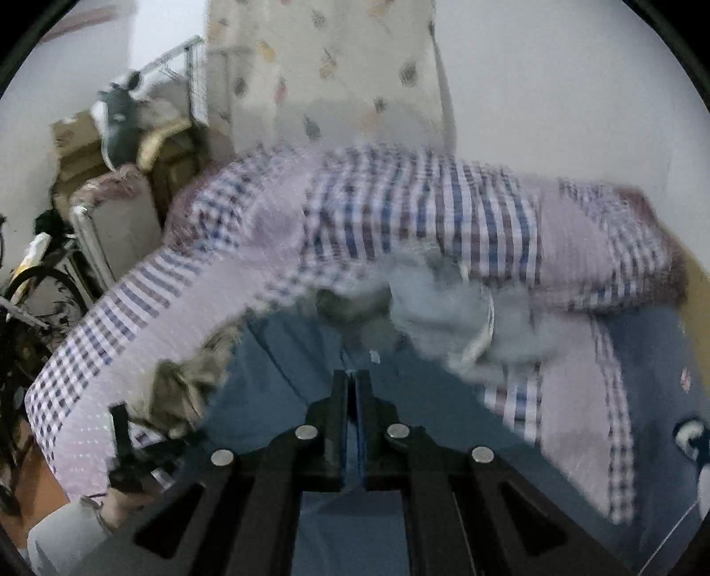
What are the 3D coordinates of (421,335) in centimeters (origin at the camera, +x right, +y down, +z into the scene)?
(15.0, 5.8, 55.9)

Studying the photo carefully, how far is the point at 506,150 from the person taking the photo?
0.803 metres

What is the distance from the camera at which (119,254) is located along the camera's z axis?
92.9cm

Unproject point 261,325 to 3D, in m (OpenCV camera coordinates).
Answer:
(-0.166, 0.034, 0.490)

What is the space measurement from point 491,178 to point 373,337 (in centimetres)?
73.7

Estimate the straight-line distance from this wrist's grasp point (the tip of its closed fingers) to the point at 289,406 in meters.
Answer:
0.326

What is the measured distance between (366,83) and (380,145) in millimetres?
283

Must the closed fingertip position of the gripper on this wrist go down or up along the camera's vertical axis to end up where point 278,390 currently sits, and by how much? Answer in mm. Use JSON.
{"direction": "down", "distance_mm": 101}

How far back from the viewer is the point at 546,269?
582mm

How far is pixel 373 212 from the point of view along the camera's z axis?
0.687 meters

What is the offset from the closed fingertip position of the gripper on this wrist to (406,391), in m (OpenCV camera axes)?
(0.097, 0.111, 0.326)

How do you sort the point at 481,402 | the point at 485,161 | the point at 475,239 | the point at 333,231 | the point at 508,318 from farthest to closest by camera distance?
the point at 485,161, the point at 333,231, the point at 475,239, the point at 508,318, the point at 481,402

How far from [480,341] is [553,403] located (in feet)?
0.810

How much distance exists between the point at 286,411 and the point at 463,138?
3.541 ft

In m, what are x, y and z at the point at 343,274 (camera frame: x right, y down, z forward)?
(-0.019, -0.093, 0.758)

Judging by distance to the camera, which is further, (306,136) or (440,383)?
(306,136)

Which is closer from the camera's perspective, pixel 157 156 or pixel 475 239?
pixel 475 239

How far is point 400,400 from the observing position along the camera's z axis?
443mm

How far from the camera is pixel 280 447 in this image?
7.3 cm

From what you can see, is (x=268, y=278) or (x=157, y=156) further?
(x=157, y=156)

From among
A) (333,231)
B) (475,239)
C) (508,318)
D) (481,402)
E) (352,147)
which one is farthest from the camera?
(352,147)

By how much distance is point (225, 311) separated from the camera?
660 millimetres

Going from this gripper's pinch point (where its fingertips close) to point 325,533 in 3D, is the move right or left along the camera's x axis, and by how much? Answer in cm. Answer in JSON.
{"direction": "left", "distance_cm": 3.8}

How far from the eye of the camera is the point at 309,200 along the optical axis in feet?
2.377

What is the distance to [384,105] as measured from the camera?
33.72 inches

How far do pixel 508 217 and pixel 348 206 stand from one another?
44.2 centimetres

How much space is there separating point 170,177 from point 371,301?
1.240 metres
